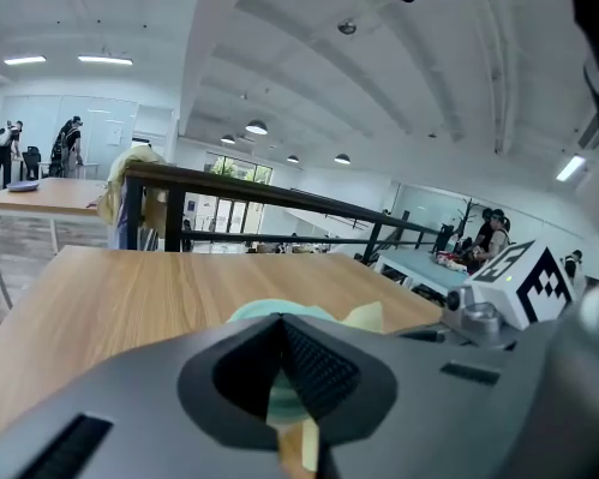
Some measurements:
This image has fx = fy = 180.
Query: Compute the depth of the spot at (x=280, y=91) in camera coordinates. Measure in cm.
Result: 368.4 cm
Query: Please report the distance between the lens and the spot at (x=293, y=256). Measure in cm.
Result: 76.3 cm
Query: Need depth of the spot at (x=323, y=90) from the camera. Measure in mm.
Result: 3520 mm
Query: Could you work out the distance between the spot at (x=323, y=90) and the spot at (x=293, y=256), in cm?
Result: 455.5 cm
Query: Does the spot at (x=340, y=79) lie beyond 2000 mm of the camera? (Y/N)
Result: Y
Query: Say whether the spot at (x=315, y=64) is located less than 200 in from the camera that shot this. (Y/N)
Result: Y
